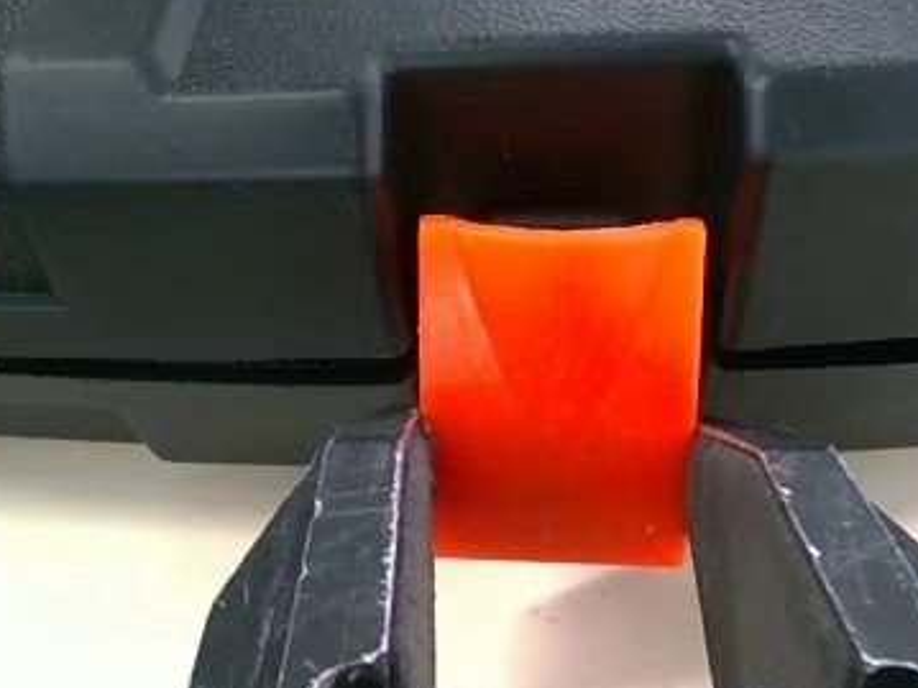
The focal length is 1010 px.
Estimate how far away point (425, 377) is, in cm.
10.1
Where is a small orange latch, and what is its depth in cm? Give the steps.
Position in the image: (558, 336)
Opposite edges: (556, 559), (563, 232)
Size in pixels = √((563 − 556)² + (559 − 232)²) = 327 px
Real size ≈ 3.3 cm
Distance from the camera = focal length × real size / size in pixels = 1010 × 3.3 / 327 = 10.2 cm
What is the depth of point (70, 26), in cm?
10.3
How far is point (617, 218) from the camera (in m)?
0.106
